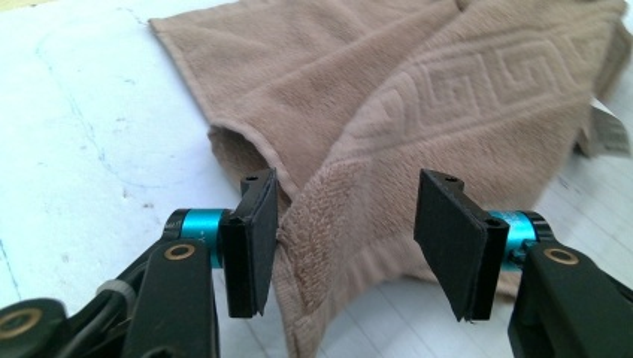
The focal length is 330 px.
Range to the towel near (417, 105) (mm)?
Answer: 160 millimeters
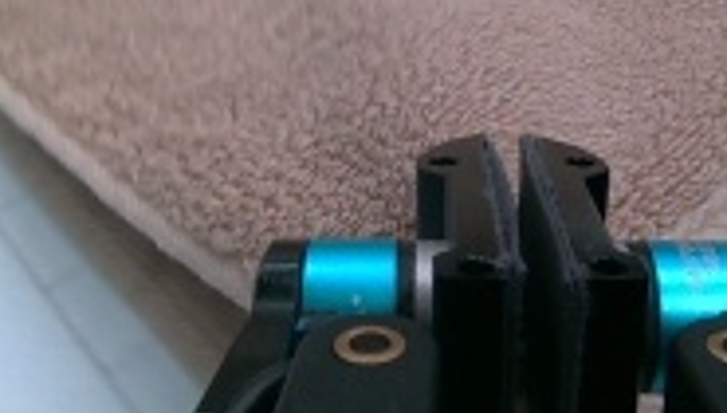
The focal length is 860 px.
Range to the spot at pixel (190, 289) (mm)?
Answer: 180 millimeters
